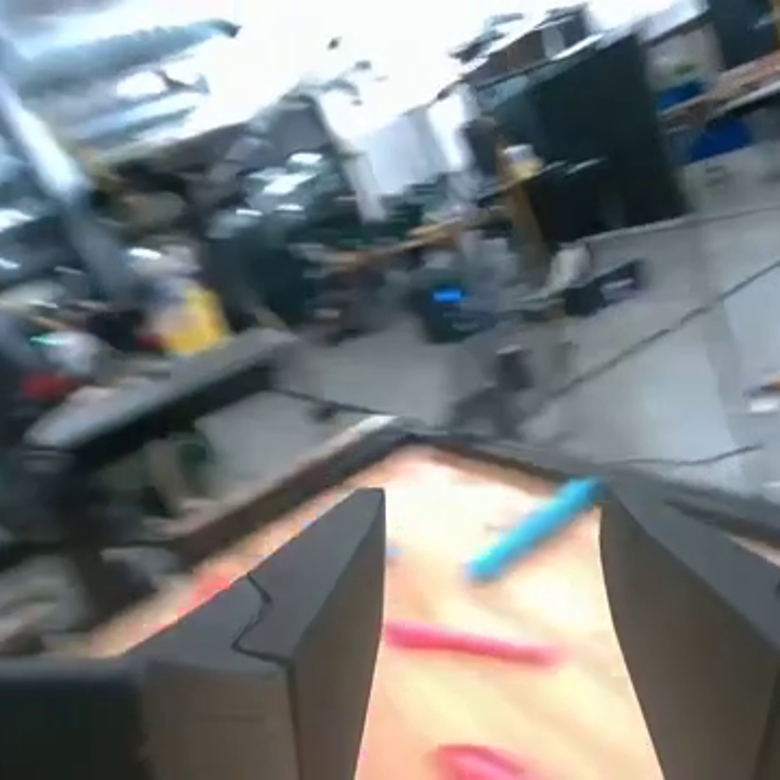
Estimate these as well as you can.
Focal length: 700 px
Question: How far sideways, vertically and forward or back is the blue marker seen at (551,518) from the tool tip?
Answer: Right: 3.0 inches; down: 8.3 inches; forward: 14.1 inches.

